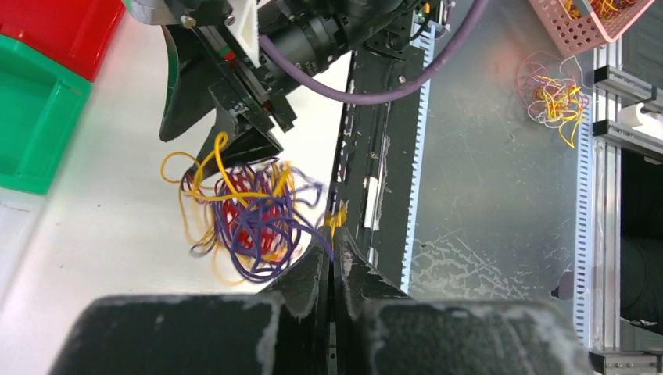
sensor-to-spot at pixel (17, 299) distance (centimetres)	32.4
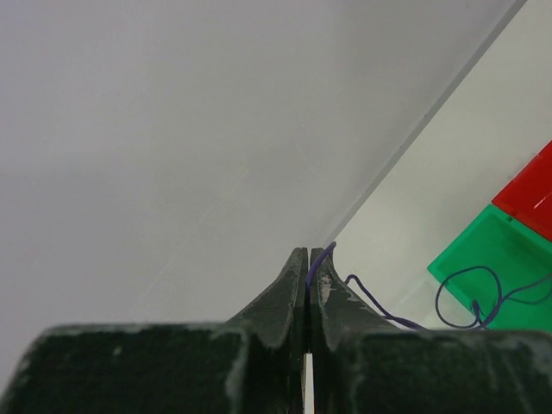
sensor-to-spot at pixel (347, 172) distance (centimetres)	69.0
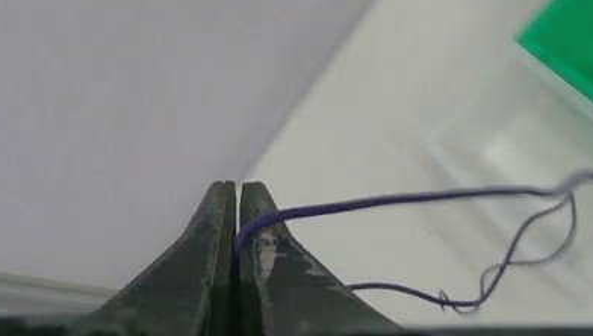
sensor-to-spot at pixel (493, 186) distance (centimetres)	63.0
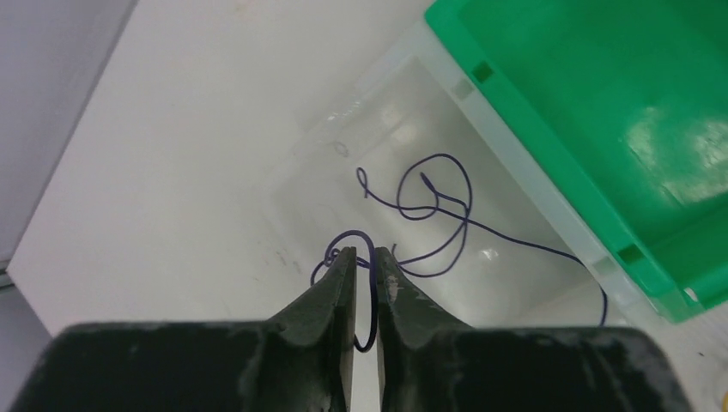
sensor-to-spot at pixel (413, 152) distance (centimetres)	23.8
